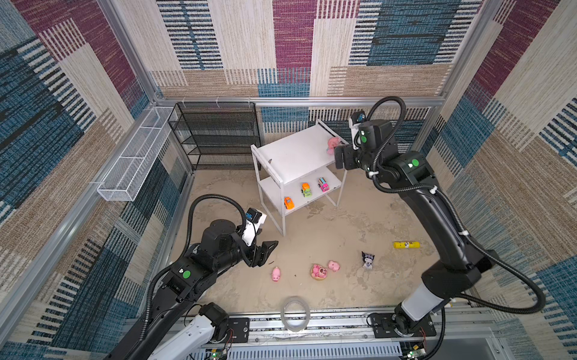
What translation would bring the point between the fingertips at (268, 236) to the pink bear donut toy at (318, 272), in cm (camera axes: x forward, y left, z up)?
14.9, -16.9, -16.5
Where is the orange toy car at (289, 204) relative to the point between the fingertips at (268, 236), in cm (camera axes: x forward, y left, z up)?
15.7, -6.1, 8.7
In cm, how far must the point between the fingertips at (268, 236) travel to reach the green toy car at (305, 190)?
27.0
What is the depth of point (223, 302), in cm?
80.7
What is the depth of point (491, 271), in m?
0.764
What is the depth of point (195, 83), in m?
0.915
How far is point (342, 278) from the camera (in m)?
0.857
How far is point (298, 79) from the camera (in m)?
0.912
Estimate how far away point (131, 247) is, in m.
0.811
